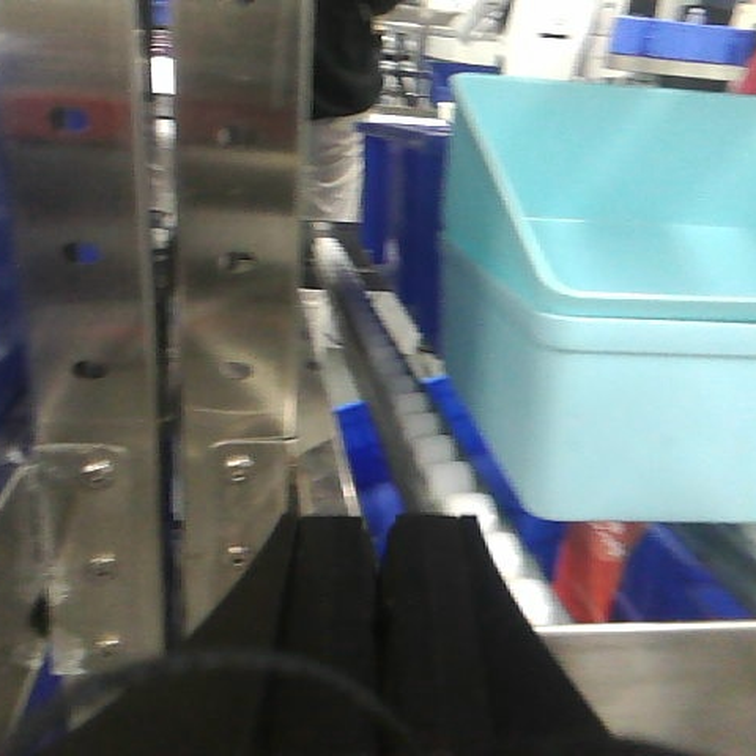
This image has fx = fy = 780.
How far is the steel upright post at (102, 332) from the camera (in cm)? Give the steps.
Physical span ≈ 4.9 cm
Opposite edges: (28, 336), (154, 330)
Span in pixels = √((154 − 28)² + (336 − 330)²) = 126 px
Distance = focal length × physical span / span in pixels = 780 × 4.9 / 126 = 30.3 cm
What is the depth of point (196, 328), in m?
0.314
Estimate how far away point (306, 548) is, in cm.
10.9
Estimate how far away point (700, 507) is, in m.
0.381
